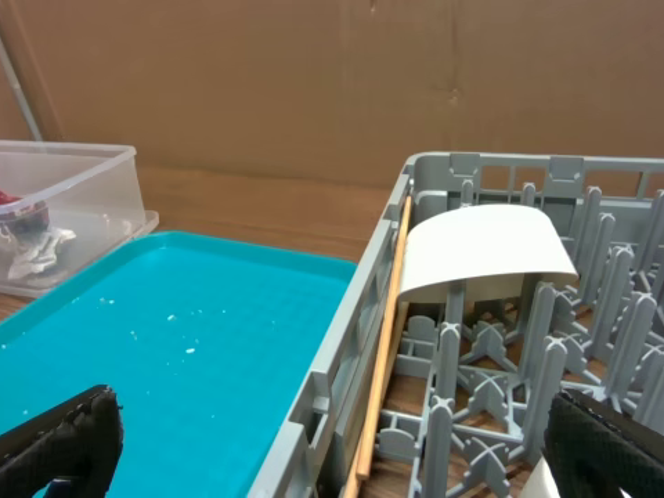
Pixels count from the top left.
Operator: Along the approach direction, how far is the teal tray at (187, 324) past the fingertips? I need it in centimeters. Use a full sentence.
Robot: Counting only the direction the gripper points, the teal tray at (187, 324) is ahead of the jaw tips by 26.3 centimeters.
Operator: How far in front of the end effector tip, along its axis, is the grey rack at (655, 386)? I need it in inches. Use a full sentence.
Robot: Along where the gripper points, the separation between its tips and the grey rack at (655, 386) is 3.8 inches.
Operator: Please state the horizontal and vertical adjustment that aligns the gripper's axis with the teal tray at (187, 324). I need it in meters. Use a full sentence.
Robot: The in-plane displacement from the gripper axis to the teal tray at (187, 324) amounts to 0.131 meters to the left and 0.158 meters down.
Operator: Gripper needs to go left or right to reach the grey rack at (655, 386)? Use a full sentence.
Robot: The grey rack at (655, 386) is positioned to the gripper's right.
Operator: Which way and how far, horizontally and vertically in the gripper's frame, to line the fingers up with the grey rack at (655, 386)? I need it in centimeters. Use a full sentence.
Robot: The in-plane displacement from the gripper axis to the grey rack at (655, 386) amounts to 15.6 centimeters to the right and 8.0 centimeters down.
